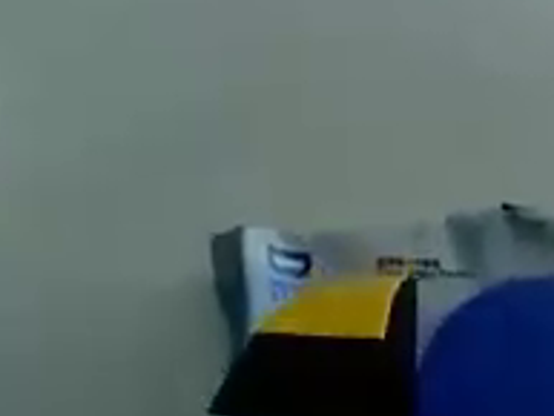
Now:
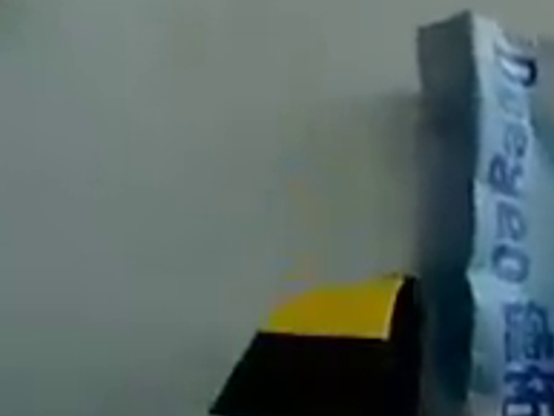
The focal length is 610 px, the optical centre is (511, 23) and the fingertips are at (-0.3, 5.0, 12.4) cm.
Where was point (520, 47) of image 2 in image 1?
[294, 244]
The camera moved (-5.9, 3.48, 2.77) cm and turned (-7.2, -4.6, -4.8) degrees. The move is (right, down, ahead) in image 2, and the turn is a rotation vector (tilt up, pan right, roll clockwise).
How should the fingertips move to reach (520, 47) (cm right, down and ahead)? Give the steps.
Same point in image 1: (294, 244)
Lens distortion: too large to triangulate
Depth ≈ 15.7 cm
Right of the camera = (x − centre x) × depth ÷ focal length = (520 − 511) × 15.7 ÷ 610 = 0.2 cm
Down from the camera = (y − centre y) × depth ÷ focal length = (47 − 23) × 15.7 ÷ 610 = 0.6 cm
Offset = (right, down, depth) − fingertips = (0.2, 0.6, 15.7) − (-0.3, 5.0, 12.4) = (0.5, -4.4, 3.3) cm
Would closing now pinch that exact spot? no
